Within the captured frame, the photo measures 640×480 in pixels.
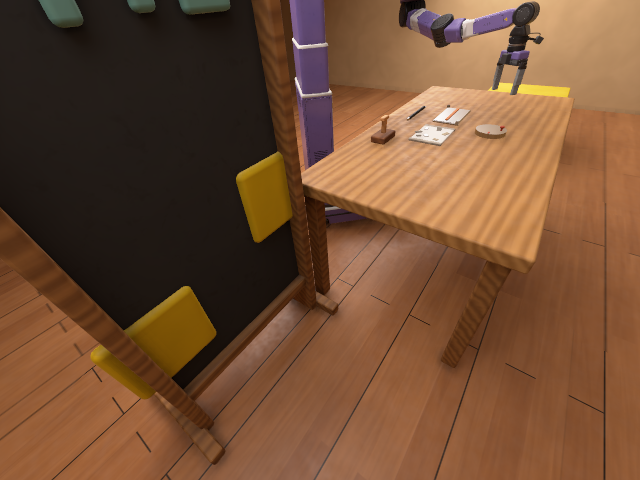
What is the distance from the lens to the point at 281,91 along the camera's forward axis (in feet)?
2.77

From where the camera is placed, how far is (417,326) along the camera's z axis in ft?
4.87

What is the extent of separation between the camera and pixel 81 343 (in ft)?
5.06

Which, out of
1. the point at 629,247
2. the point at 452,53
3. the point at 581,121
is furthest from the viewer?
the point at 452,53

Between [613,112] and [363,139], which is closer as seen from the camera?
[363,139]

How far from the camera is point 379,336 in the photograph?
1456 millimetres

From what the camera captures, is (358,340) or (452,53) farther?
(452,53)

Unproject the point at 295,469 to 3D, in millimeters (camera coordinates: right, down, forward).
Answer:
(-95, 886, 1068)

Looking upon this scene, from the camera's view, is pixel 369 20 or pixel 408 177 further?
pixel 369 20

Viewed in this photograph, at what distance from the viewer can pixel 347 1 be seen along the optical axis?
4.65 meters

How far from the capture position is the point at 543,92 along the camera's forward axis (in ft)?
9.13

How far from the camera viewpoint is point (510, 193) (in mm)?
1004

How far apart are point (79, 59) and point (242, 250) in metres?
0.66

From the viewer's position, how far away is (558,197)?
7.430 ft

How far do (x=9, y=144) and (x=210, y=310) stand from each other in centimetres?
69.7

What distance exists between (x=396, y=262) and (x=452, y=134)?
2.714 ft

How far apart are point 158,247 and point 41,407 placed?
1.27 metres

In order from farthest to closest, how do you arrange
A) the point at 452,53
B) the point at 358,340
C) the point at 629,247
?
the point at 452,53 > the point at 629,247 > the point at 358,340

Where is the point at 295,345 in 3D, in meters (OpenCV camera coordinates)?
(-0.128, 0.553, 1.450)

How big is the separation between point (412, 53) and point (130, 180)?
5.21 m

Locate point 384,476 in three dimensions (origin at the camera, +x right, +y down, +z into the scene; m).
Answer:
(0.241, 0.885, 1.035)

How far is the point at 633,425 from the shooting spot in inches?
43.34

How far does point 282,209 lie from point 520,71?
1122 millimetres
